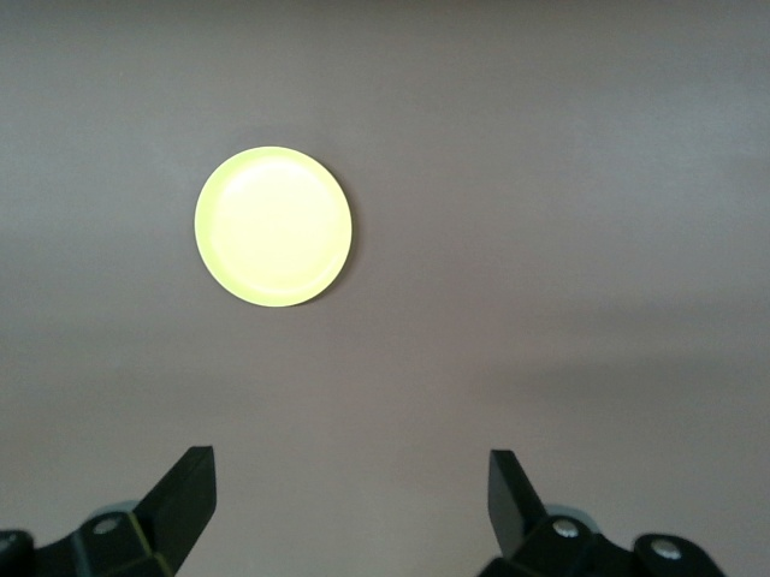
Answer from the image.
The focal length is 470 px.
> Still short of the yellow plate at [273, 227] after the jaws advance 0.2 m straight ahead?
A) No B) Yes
B
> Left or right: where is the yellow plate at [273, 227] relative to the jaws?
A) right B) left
B
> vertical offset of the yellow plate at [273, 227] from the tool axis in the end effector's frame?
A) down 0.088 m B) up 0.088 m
B
